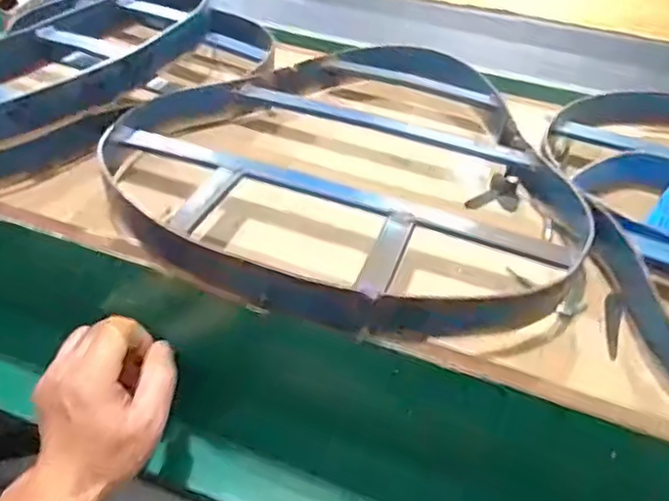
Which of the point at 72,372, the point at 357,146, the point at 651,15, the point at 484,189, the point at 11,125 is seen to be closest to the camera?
the point at 72,372

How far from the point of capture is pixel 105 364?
1.367 feet

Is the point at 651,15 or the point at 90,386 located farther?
the point at 651,15

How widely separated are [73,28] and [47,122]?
0.144 metres

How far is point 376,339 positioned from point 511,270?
132 millimetres

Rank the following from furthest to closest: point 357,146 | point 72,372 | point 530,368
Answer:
point 357,146
point 72,372
point 530,368

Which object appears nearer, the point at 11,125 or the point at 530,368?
the point at 530,368

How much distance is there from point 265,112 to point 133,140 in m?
0.139

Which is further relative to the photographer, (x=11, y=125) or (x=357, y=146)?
(x=357, y=146)

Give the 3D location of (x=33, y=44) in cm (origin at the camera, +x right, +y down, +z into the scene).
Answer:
(-26.1, -17.9, 54.8)

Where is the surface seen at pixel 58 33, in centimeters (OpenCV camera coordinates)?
(-24.6, -19.4, 56.4)

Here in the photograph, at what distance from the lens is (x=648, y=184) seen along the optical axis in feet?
1.639

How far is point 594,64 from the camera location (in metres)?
1.270

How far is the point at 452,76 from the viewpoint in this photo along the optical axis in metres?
0.601

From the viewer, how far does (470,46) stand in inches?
50.41

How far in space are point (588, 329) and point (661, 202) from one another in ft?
0.446

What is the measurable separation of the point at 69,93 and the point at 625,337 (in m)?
0.432

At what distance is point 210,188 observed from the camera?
0.432 meters

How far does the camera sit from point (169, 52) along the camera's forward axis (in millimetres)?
563

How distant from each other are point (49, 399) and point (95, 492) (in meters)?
0.070

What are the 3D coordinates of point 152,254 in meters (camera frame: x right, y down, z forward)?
(-0.121, 0.002, 0.423)

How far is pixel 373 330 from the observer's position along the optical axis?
1.201ft

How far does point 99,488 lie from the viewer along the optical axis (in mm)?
401
